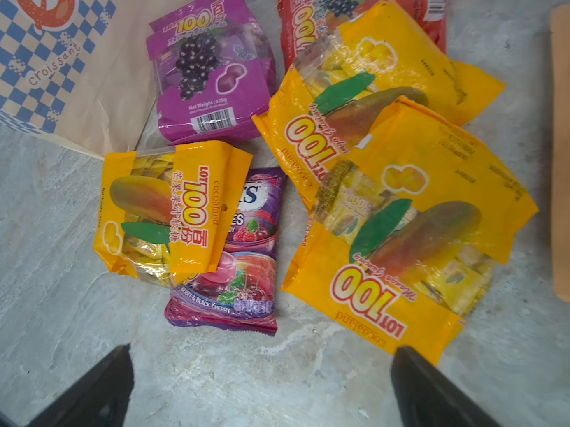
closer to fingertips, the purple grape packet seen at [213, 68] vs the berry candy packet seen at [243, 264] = berry candy packet
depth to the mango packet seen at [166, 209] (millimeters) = 291
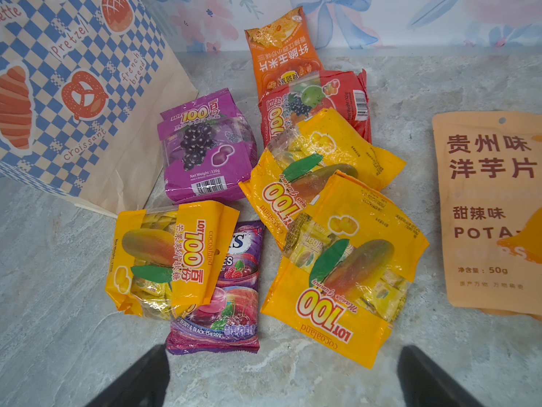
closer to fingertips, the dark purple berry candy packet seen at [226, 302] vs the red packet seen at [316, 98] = dark purple berry candy packet
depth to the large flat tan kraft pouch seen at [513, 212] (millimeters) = 282
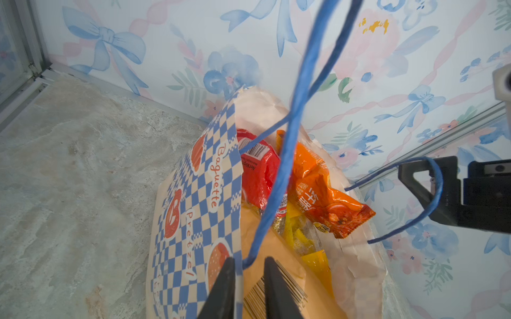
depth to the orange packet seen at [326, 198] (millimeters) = 219
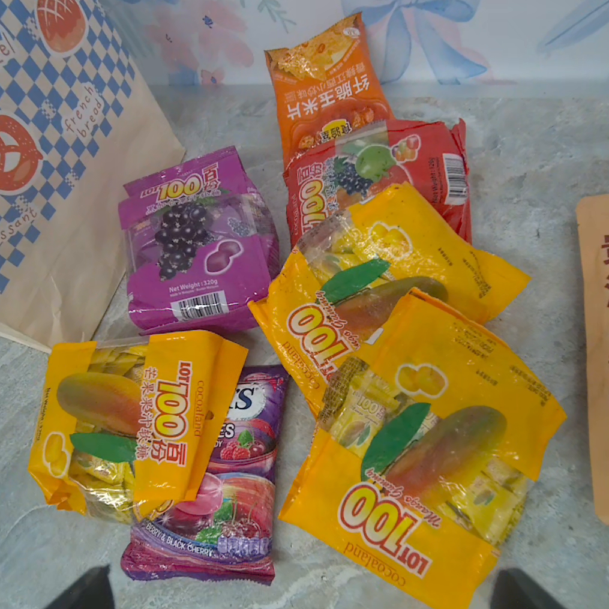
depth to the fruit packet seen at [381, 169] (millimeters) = 362
